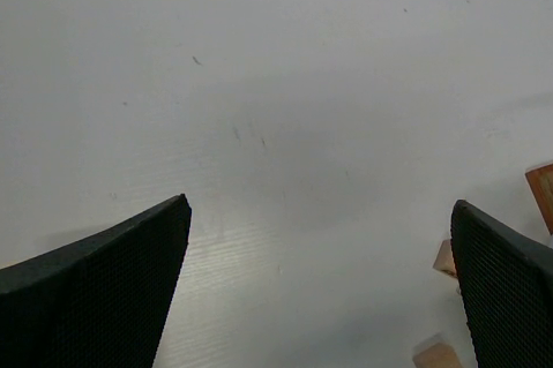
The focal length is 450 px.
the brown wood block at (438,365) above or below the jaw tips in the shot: below
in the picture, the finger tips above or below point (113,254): above
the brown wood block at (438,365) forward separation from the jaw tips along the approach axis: 2.1 centimeters
